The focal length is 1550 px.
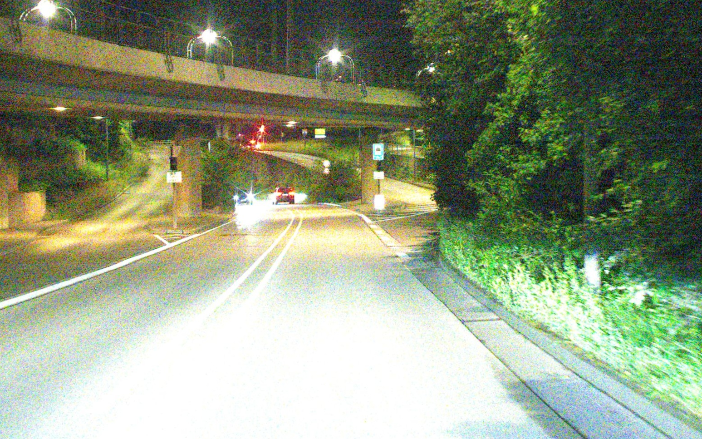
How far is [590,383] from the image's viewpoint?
13.4 metres

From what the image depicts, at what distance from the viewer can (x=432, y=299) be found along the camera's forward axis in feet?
79.4

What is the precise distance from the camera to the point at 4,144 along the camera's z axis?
64.6 meters

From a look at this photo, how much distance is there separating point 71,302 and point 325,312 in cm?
438

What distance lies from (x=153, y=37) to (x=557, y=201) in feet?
126

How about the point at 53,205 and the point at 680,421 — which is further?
the point at 53,205

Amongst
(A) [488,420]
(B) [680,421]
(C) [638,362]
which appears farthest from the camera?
(C) [638,362]

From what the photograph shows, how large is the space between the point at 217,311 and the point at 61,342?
485cm

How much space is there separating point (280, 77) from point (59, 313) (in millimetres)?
53162

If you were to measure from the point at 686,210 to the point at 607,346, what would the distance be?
1.50 m

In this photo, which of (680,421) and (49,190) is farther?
(49,190)

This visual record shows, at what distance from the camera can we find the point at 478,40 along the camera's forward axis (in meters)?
27.7

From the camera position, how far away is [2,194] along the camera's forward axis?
64011 mm

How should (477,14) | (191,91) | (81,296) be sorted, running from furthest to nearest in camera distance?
(191,91), (477,14), (81,296)

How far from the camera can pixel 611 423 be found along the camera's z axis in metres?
11.0

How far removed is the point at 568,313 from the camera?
16.6 meters

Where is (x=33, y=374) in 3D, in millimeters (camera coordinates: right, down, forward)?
(-2881, 1395, 14099)

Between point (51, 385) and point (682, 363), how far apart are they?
17.4 feet

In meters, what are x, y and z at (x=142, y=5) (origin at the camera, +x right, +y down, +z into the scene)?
(-7.62, -7.77, 57.00)

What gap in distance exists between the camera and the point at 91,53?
50455 mm

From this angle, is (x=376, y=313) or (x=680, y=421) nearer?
(x=680, y=421)

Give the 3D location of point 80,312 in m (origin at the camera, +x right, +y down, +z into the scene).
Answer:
(-3.75, 1.28, 21.53)

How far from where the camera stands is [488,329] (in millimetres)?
19132
